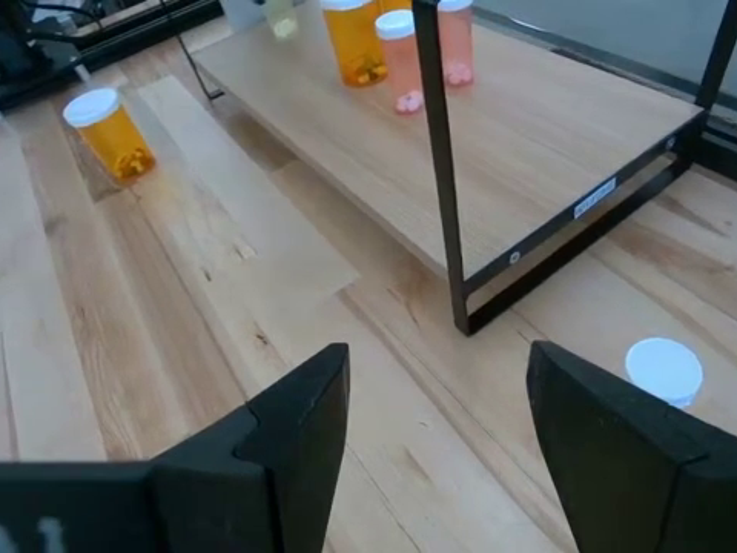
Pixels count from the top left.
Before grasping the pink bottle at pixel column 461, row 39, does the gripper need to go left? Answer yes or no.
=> no
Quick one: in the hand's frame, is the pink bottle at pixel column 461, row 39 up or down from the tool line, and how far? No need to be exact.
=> up by 0.09m
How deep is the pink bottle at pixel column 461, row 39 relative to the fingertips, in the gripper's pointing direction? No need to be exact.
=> 0.28m
